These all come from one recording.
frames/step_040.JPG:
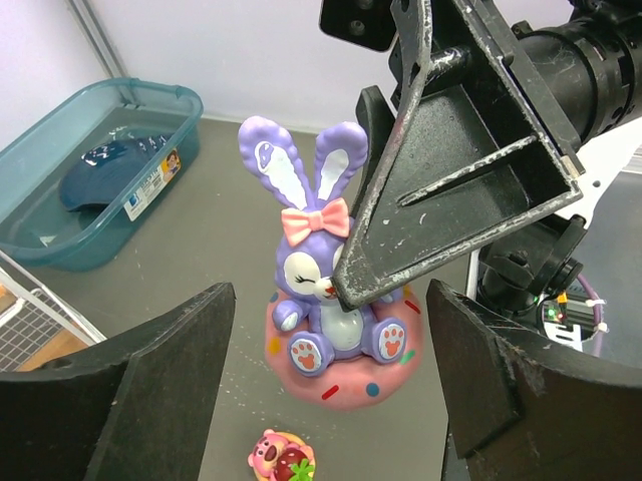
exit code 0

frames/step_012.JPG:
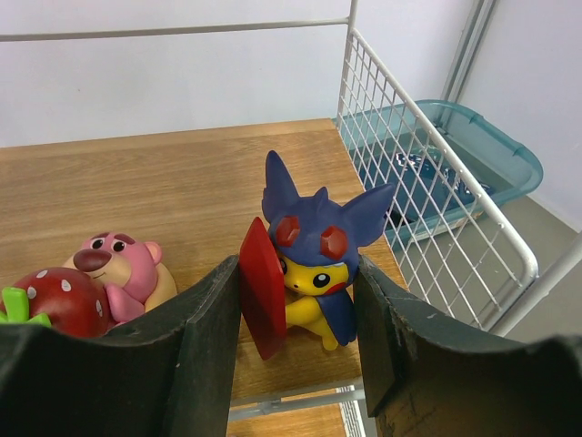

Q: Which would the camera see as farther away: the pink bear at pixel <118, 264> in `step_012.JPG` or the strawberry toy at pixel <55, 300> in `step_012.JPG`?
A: The pink bear
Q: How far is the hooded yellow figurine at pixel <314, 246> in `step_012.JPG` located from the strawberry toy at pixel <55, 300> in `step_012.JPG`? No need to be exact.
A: Roughly 8 centimeters
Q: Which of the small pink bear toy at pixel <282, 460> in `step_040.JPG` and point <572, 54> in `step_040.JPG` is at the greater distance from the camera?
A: The small pink bear toy at pixel <282, 460> in `step_040.JPG`
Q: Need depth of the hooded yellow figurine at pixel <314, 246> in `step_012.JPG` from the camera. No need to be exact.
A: Roughly 11 centimeters
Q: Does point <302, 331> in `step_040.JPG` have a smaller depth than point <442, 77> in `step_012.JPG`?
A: Yes
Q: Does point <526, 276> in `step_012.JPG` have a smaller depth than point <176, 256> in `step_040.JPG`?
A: Yes
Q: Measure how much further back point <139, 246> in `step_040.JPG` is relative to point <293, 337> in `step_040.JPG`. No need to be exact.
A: Roughly 43 centimeters
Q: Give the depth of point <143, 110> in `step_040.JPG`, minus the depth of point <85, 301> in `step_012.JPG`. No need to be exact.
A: 62 centimeters
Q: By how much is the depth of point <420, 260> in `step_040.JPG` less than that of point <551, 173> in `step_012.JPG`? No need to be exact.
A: 48 centimeters
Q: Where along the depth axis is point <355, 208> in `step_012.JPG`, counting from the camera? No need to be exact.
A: Roughly 12 centimeters
